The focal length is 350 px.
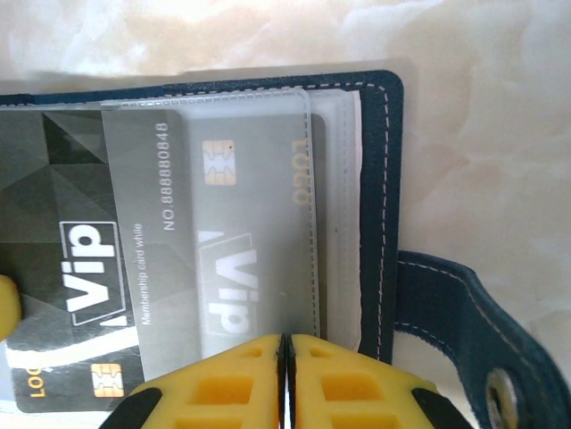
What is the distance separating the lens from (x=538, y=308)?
3.21 inches

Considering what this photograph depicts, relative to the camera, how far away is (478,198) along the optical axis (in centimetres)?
8.0

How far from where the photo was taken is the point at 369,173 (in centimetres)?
8.1

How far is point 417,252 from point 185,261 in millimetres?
58

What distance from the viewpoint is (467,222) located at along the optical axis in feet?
0.27

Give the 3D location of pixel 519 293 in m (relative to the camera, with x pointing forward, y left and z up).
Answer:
(0.082, -0.055, -0.018)

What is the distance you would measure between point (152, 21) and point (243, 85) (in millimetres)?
32

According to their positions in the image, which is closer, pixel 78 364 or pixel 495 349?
pixel 495 349

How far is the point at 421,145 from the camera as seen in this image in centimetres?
8.1

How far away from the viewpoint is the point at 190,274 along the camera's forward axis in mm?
91

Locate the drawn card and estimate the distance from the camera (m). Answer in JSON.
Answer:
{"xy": [62, 259], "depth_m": 0.095}

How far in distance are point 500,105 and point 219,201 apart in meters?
0.07

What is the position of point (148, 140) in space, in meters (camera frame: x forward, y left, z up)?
(0.084, 0.033, 0.019)

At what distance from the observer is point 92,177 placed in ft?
0.29

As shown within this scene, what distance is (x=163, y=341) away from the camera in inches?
3.81

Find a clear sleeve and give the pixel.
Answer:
(268, 268)

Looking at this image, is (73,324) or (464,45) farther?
(73,324)

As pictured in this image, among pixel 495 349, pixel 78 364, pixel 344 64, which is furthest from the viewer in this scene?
pixel 78 364

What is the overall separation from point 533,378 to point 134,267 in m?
0.09
